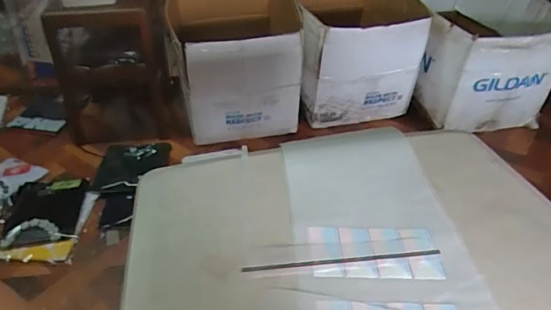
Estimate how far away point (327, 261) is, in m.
0.431
